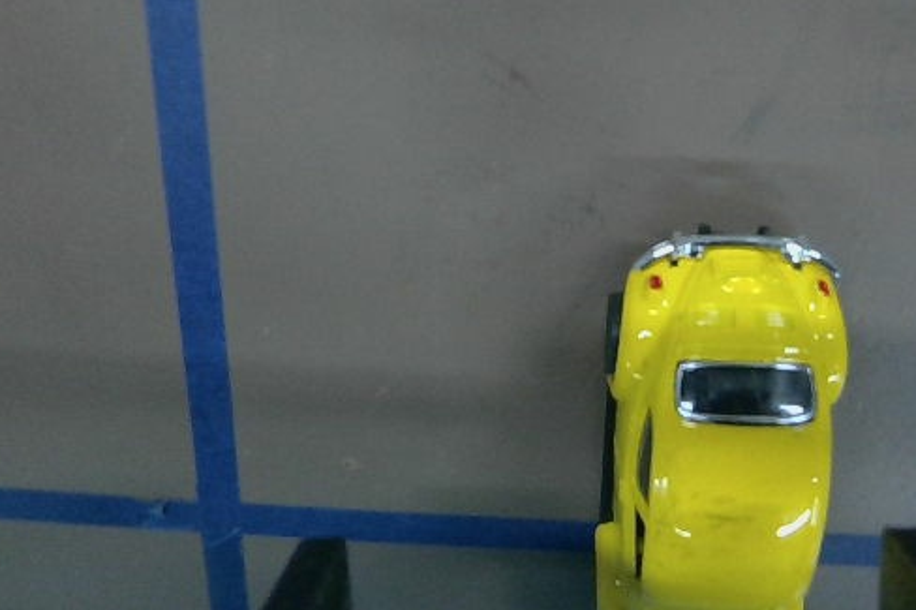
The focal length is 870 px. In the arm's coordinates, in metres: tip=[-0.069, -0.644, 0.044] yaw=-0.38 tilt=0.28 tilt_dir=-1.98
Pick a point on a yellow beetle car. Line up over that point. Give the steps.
Yellow beetle car: pixel (725, 325)
Where the gripper would land: (606, 507)
Offset right in the image: about 0.021 m
Offset up in the image: about 0.041 m
Image right, in the arm's axes = (cos(yaw), sin(yaw)) = (cos(-0.38), sin(-0.38)) = (0.929, -0.371)
Image up, in the arm's axes = (-sin(yaw), cos(yaw)) = (0.371, 0.929)
Move = offset right * image right + offset up * image up = 0.021 * (0.929, -0.371) + 0.041 * (0.371, 0.929) = (0.035, 0.030) m
New position = tip + move = (-0.069, -0.644) + (0.035, 0.030) = (-0.034, -0.614) m
Length of the move = sqrt(0.035^2 + 0.030^2) = 0.046 m
Already lined up (within 0.02 m)? 0.046 >= 0.02, so no
